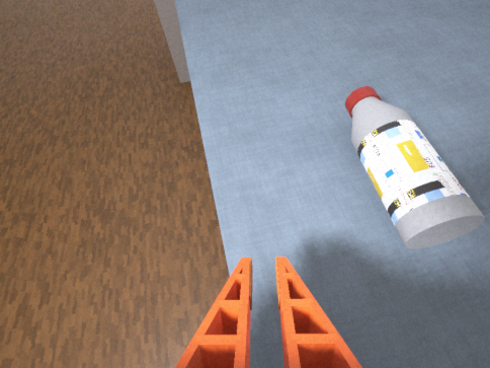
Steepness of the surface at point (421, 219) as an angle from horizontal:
50 deg
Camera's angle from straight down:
34 deg
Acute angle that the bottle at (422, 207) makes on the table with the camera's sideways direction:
81 deg
